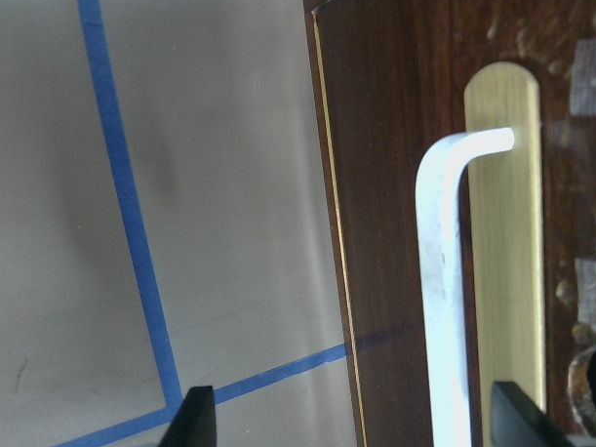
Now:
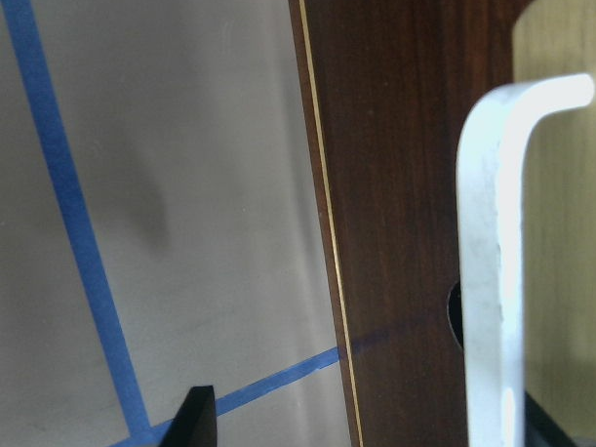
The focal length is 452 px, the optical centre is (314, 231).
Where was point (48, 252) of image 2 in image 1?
[111, 250]
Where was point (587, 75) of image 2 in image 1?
[509, 129]
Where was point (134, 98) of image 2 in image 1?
[182, 130]
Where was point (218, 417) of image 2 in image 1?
[240, 397]
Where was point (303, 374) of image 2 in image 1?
[314, 365]
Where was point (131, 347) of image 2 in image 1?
[170, 332]
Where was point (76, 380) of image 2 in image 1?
[126, 355]
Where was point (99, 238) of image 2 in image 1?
[150, 241]
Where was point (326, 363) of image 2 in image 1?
[334, 357]
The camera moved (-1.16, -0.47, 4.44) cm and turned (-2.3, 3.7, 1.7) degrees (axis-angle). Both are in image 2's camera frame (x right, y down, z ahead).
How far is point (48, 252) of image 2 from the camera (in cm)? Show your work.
In image 1: (111, 250)
Lens distortion: small
Without the rotation = (111, 250) rotated by (2.3, -3.7, -1.7) degrees = (76, 239)
Shift in x = 76 - 48 = 28 px
Pixels from centre = 76 - 314 = -238 px
Depth = (focal length * move right - pixels from centre * move ahead) / shift = (452 * (-1.16) - (-238) * 4.44) / 28 = (-524.32 - (-1056.72)) / 28 = 532.4 / 28 = 19.0 cm
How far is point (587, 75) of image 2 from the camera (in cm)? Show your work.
In image 1: (509, 129)
Lens distortion: small
Without the rotation = (509, 129) rotated by (2.3, -3.7, -1.7) degrees = (474, 107)
Shift in x = 474 - 587 = -113 px
Pixels from centre = 474 - 314 = 160 px
Depth = (focal length * move right - pixels from centre * move ahead) / shift = (452 * (-1.16) - 160 * 4.44) / (-113) = (-524.32 - 710.4) / (-113) = -1234.72 / (-113) = 10.9 cm
